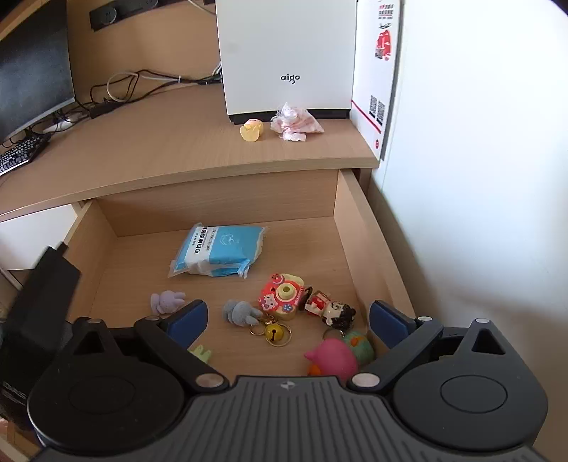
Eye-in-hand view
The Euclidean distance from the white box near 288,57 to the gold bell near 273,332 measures 42.0 cm.
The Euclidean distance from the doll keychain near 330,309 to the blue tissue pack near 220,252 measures 16.7 cm.
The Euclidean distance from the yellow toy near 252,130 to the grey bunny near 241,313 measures 28.3 cm.
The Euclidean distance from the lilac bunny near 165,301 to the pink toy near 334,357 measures 23.1 cm.
